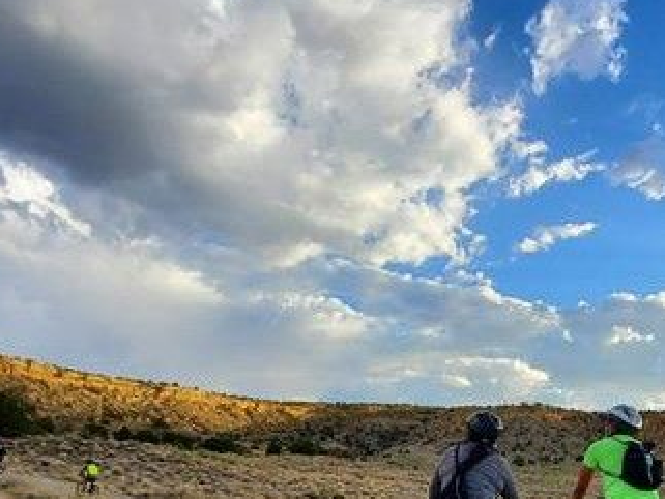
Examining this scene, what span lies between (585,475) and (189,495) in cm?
3558

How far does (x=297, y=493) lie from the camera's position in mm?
45534

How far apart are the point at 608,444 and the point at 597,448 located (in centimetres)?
15

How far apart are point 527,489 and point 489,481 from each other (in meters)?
46.9

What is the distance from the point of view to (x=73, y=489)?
140 feet

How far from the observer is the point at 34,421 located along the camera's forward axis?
2832 inches

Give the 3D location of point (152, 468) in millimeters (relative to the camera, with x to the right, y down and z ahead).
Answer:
(-9972, 12523, 53558)

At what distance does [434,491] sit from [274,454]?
2692 inches

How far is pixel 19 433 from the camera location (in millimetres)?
67292

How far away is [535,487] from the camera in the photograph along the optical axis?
174 feet

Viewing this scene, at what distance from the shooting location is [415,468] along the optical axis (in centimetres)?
7194

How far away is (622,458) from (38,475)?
4565 cm

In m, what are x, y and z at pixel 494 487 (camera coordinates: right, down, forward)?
(1.33, 1.98, 7.41)

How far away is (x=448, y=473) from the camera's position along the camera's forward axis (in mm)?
7424

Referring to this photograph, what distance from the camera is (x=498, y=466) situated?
749cm

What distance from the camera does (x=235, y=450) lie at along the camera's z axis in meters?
72.2

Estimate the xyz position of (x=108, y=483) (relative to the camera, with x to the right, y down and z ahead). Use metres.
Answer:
(-11.00, 11.85, 47.81)

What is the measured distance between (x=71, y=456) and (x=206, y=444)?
18.5 meters
